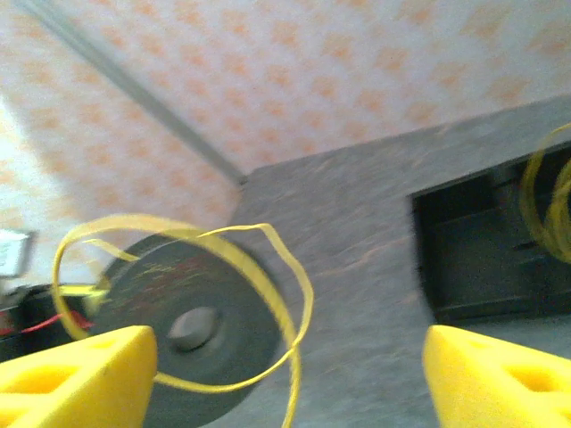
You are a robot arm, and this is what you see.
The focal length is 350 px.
**Question:** If the camera had to face away from the round dark grey perforated spool, which way would it rotate, left or right?
**Answer:** right

**Question:** If the gripper shifted slightly left, as seen from its camera, would its distance to the round dark grey perforated spool become smaller or larger?
**Answer:** smaller

